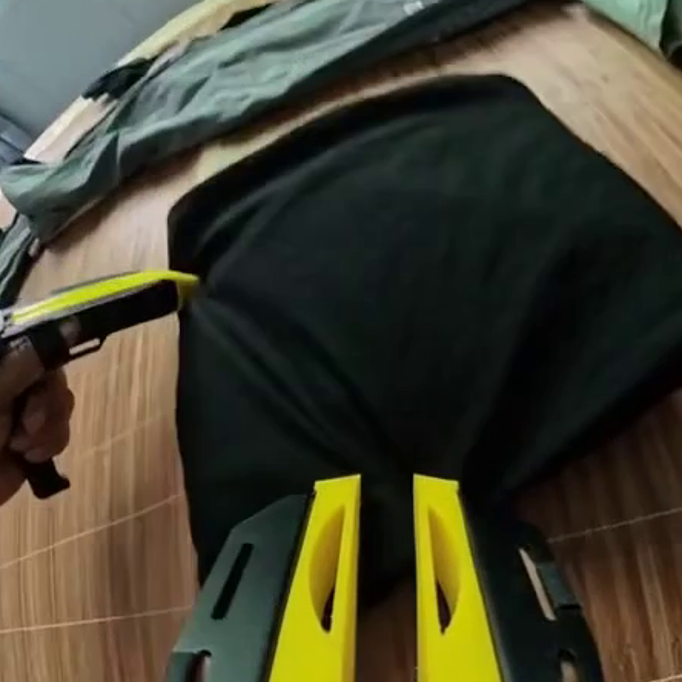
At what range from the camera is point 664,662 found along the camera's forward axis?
3.69 inches

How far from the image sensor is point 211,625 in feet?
0.219

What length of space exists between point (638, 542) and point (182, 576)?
229 mm

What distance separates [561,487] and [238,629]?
13.3 centimetres

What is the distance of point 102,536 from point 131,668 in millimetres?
94

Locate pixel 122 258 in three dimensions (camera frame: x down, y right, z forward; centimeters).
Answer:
(-9.2, -20.9, 40.5)

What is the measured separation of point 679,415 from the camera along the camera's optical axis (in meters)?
0.138

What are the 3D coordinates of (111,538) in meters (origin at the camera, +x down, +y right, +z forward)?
(0.119, -0.160, 0.249)

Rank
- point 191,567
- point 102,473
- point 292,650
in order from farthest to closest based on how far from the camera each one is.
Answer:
1. point 102,473
2. point 191,567
3. point 292,650

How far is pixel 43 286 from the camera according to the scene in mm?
499

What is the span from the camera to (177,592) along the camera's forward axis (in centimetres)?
20.4

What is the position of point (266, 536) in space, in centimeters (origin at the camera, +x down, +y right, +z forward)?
(4.3, -1.8, 9.0)

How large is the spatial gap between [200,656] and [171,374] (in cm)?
24.7

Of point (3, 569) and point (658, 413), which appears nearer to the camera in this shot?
point (658, 413)

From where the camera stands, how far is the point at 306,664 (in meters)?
0.058

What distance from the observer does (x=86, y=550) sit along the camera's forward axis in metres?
0.257

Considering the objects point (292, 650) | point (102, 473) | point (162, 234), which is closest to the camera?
point (292, 650)

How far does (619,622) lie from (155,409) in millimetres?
290

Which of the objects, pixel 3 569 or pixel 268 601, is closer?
pixel 268 601

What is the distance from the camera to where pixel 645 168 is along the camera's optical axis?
20.4 cm

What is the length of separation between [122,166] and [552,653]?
0.565 m

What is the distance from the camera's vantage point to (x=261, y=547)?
8.7 cm
